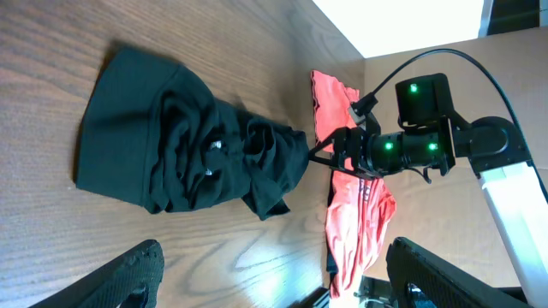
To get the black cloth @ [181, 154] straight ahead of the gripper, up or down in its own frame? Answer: It's down in the gripper's frame.
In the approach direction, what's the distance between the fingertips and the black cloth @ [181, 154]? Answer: 21.1 centimeters in the pointing direction.
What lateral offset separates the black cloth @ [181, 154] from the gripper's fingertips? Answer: About 10.6 centimeters left.
